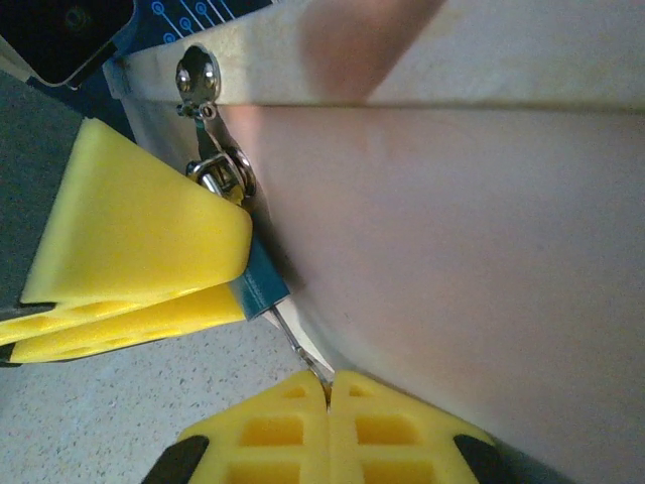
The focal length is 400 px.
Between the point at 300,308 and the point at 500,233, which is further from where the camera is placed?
the point at 300,308

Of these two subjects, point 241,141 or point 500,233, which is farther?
point 241,141

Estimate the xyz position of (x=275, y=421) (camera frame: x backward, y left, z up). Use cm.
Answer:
(-7.3, 0.9, -3.2)

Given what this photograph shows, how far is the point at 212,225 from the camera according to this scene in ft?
0.266

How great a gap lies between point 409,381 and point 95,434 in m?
0.296

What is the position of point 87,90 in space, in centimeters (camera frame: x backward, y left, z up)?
(-56.7, 34.4, 22.6)

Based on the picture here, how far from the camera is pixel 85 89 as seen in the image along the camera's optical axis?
1.852 ft

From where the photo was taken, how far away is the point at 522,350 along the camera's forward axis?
0.052 m

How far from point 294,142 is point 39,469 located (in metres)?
0.356

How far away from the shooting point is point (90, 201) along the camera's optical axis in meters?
0.066

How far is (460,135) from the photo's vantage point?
0.045 m

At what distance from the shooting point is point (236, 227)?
85 millimetres

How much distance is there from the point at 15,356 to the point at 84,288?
5.4 centimetres

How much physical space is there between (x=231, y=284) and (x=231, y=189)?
0.075 ft

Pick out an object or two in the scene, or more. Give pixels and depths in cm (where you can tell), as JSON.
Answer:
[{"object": "padlock", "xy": [260, 284], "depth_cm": 9.0}, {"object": "key", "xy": [296, 347]}]

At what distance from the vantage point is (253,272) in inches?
3.55

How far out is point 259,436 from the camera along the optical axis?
2.88 inches

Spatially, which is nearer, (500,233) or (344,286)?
(500,233)
